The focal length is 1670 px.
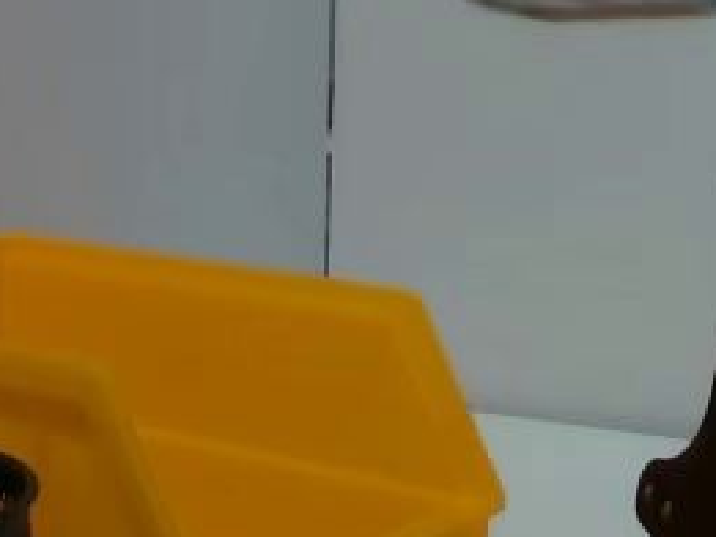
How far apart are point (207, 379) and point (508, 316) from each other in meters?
0.328

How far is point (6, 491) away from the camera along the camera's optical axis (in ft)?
1.276

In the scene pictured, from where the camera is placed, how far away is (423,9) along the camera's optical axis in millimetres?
858

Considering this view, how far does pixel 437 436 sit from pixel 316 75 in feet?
1.298

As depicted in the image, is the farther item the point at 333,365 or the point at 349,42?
the point at 349,42

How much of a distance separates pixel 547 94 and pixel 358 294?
1.116ft

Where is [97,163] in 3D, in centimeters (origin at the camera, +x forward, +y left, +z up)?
(70.8, 10.9, 4.4)

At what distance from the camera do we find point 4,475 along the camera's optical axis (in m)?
0.388

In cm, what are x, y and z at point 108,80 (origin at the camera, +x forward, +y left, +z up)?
(70.8, 10.4, 7.9)

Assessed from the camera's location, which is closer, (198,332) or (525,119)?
(198,332)

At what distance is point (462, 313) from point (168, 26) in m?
0.230

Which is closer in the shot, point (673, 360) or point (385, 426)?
point (385, 426)

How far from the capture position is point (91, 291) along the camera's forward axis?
59.0 centimetres

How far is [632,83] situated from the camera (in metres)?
0.821

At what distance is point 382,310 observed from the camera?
1.703 ft

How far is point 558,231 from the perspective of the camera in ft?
2.781

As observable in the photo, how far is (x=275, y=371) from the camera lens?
54.5 cm

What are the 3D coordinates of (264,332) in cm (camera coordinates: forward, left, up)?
(54.7, 3.0, -2.1)

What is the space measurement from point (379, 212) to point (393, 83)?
0.225 feet

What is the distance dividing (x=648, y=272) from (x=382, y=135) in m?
0.158

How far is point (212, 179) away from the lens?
791 mm
